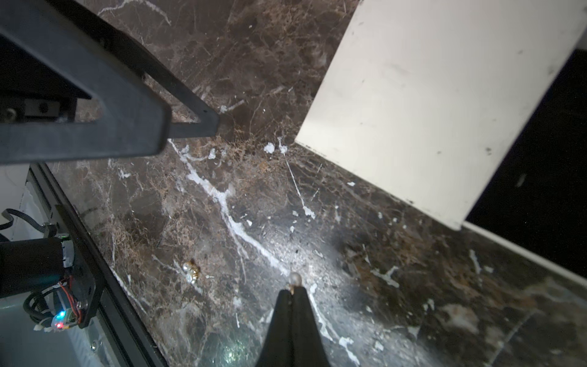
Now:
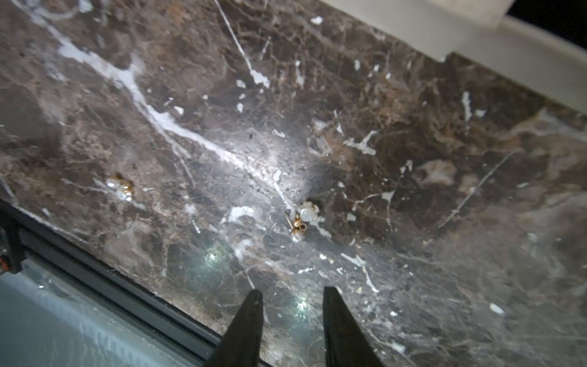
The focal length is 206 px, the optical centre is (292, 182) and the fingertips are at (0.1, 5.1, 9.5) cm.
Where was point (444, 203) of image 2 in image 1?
[474, 352]
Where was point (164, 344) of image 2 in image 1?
out of view
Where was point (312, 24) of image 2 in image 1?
[348, 185]
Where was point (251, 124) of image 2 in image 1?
[298, 242]
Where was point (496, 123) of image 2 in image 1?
[507, 281]
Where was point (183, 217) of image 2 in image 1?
[229, 308]
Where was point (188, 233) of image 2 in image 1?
[229, 325]
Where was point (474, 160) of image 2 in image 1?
[494, 312]
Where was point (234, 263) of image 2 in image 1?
out of view
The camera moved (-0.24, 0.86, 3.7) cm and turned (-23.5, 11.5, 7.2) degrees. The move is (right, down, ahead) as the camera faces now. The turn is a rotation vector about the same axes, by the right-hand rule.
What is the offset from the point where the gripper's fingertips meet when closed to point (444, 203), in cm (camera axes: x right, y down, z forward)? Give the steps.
Match in image 1: (474, 352)
Lens distortion: small
Corrected for the turn = (474, 352) rotated by (23.5, -11.5, -7.2) degrees = (397, 216)
Disparity in x = 397 − 444 = -47 px
Pixels from centre = 397 − 292 = 105 px
Depth = (focal length × move right − pixels from centre × move ahead) ÷ disparity = (206 × (-0.24) − 105 × 3.7) ÷ (-47) = (-49.44 − 388.5) ÷ (-47) = -437.94 ÷ (-47) = 9.3 cm
Right of the camera = (x − centre x) × depth ÷ focal length = (444 − 292) × 9.3 ÷ 206 = 6.9 cm
Down from the camera = (y − centre y) × depth ÷ focal length = (203 − 182) × 9.3 ÷ 206 = 0.9 cm
Offset = (right, down, depth) − fingertips = (6.9, 0.9, 9.3) − (0.1, 5.1, 9.5) = (6.8, -4.2, -0.2) cm
If I closed now, would that point be between the fingertips? no
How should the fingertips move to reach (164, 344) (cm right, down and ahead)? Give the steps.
Match in image 1: out of view, so can't triangulate
Estimated depth ≈ 20.5 cm
Right of the camera ≈ -12.9 cm
Down from the camera ≈ 15.1 cm
Offset = (right, down, depth) − fingertips = (-12.9, 15.1, 20.5) − (0.1, 5.1, 9.5) = (-13.0, 10.0, 11.0) cm
If I closed now, would that point be between the fingertips? no
